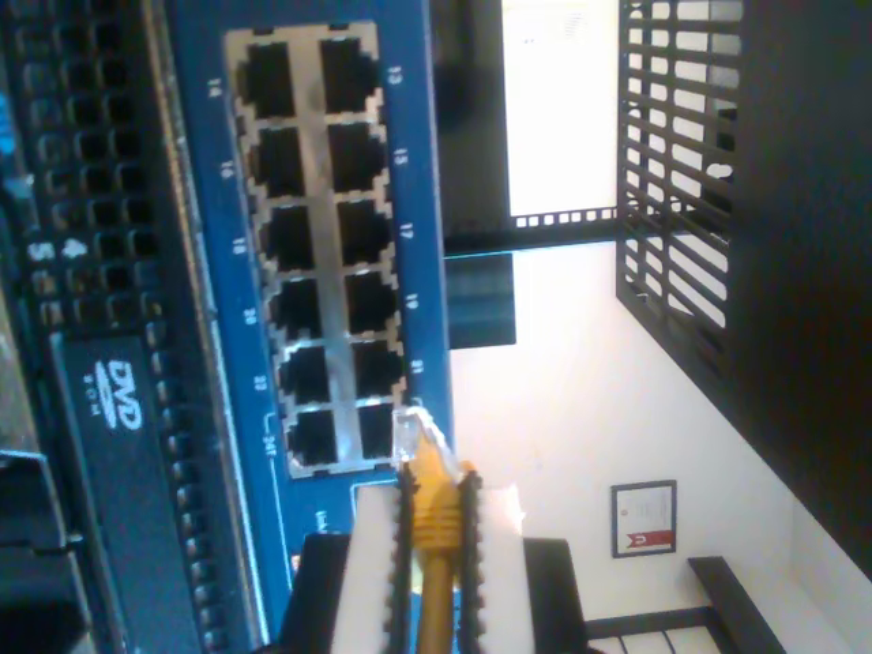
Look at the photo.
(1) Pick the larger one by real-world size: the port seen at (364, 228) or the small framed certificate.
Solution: the small framed certificate
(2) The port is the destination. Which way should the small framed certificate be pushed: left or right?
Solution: left
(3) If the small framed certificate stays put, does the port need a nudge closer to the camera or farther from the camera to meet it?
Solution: farther
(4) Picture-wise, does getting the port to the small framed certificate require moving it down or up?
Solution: down
